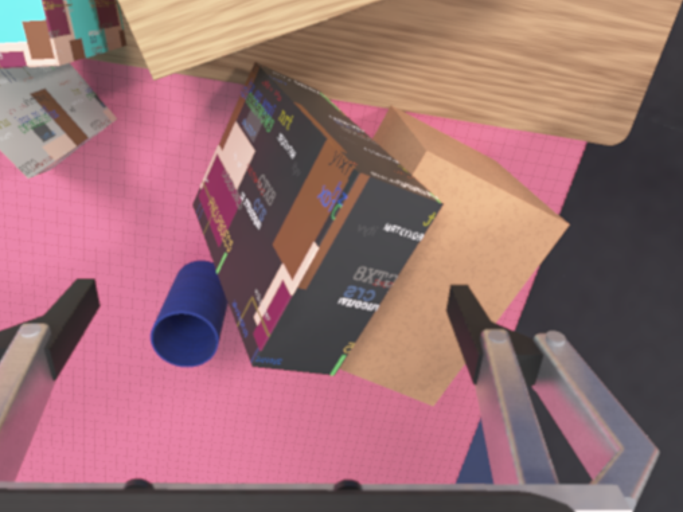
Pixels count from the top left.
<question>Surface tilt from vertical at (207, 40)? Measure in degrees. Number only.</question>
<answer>90</answer>
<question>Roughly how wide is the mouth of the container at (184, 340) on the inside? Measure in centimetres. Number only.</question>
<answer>4.0</answer>
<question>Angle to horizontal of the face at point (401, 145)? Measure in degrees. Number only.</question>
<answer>90</answer>
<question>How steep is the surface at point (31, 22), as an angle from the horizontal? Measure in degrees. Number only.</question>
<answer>0</answer>
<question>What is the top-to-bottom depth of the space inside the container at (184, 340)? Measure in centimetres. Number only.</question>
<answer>6.8</answer>
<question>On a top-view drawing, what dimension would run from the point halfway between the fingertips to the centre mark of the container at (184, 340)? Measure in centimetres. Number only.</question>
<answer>13.3</answer>
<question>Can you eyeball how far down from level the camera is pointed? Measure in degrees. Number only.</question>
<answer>64</answer>
